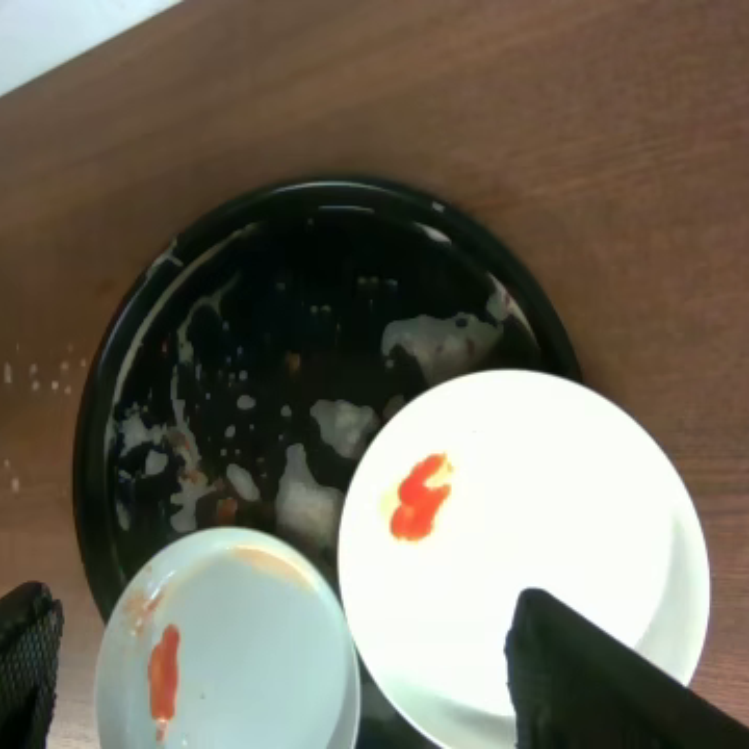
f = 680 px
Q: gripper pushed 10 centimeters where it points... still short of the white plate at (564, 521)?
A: Yes
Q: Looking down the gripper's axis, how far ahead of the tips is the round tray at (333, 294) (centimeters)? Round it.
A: Something like 35 centimeters.
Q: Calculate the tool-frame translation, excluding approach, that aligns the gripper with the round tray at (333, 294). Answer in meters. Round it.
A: In the gripper's frame, pointing the fingers straight at the round tray at (333, 294) calls for a shift of 0.03 meters to the right and 0.06 meters down.
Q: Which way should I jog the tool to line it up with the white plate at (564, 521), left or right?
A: I'd say right.
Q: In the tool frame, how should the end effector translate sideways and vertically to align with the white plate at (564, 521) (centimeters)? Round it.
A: Move 14 centimeters to the right and 14 centimeters down.
